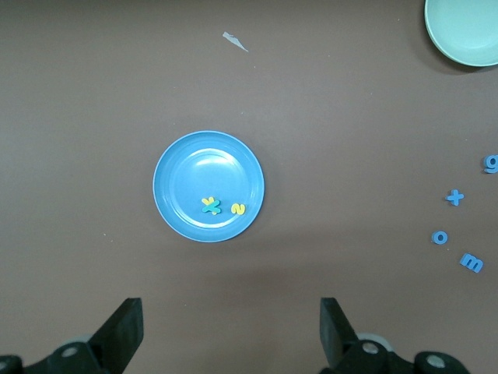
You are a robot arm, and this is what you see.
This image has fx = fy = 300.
**To center the blue plate at [208, 171] on the gripper's axis, what sideways and vertical motion is required in inches? Digits only. Count right and up as positive.**
(-2.7, +2.4)

**How far ahead, along the approach direction, is the blue plate at [208, 171] from the gripper fingers in inches? Digits only.**
15.4

